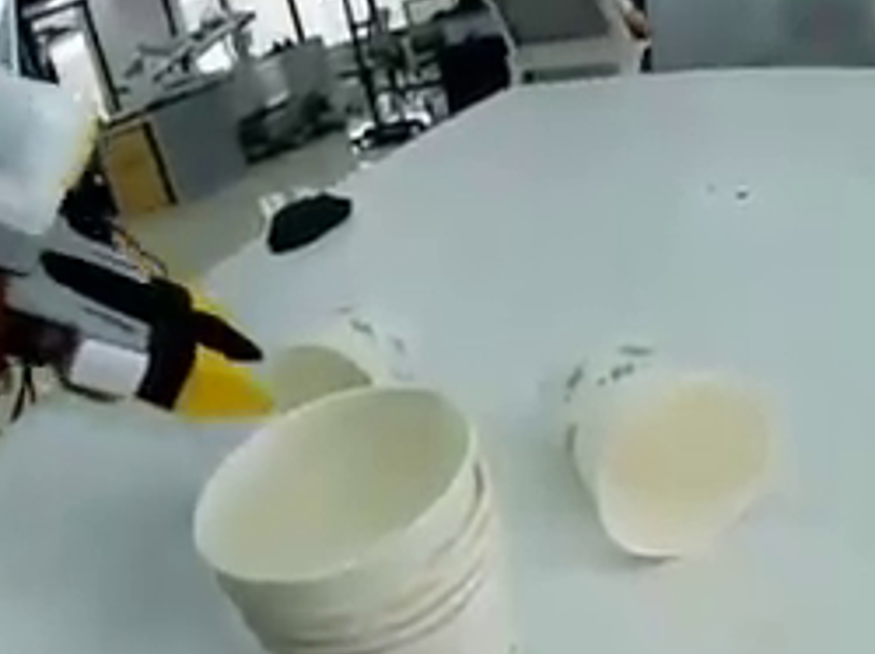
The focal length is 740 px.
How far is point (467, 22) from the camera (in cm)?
380.9
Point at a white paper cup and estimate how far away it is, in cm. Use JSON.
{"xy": [670, 445], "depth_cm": 26.2}
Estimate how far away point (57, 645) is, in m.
0.30
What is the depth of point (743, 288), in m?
0.44
